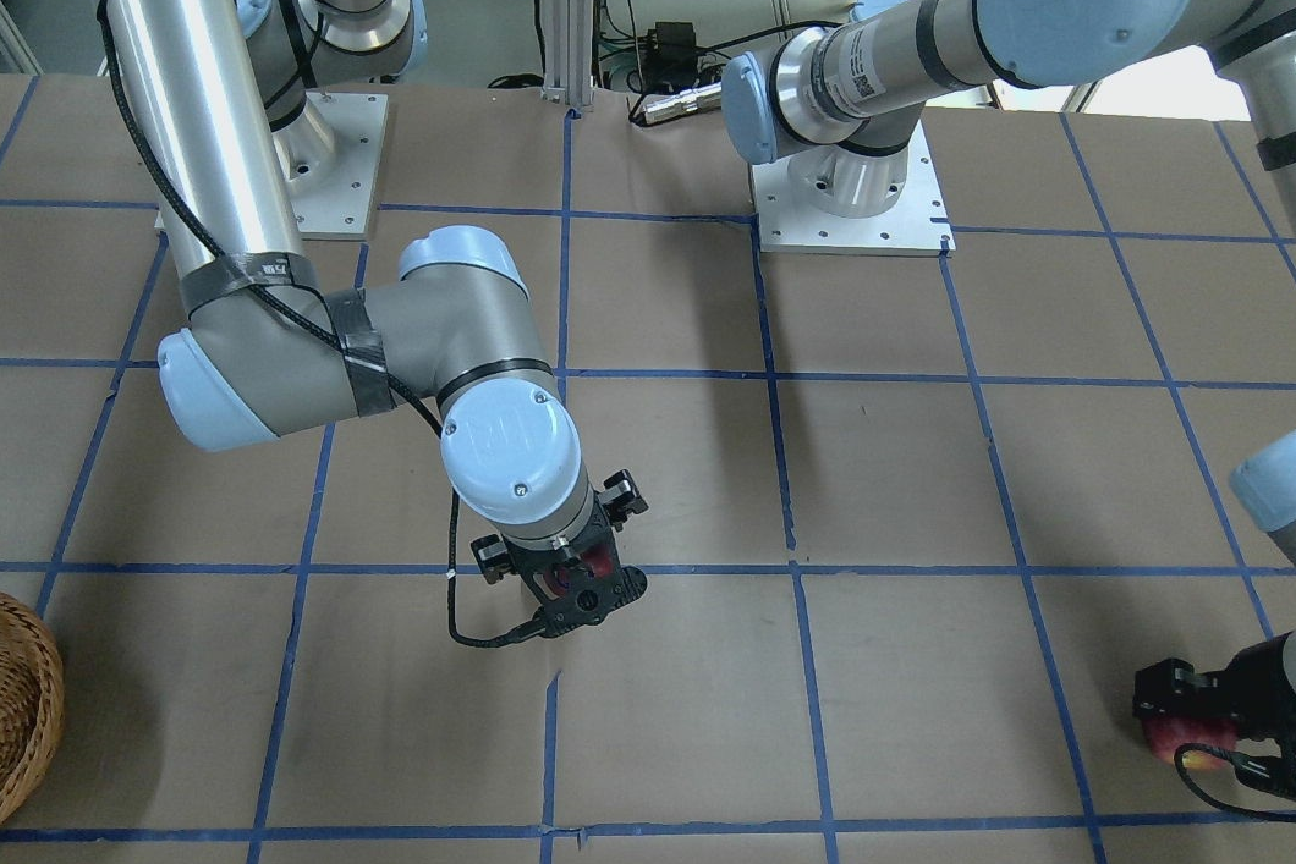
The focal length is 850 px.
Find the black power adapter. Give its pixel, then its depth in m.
(670, 54), 2.234 m
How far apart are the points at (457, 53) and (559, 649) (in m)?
1.962
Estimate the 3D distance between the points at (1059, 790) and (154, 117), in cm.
88.2
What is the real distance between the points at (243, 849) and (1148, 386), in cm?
105.2
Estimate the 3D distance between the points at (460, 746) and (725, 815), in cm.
24.3
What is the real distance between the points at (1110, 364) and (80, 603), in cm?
113.9
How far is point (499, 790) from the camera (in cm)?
74.6
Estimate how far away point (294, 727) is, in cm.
76.8
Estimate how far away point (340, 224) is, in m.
1.051
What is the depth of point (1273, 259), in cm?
110.3
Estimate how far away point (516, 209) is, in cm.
109.0
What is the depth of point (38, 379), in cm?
93.5
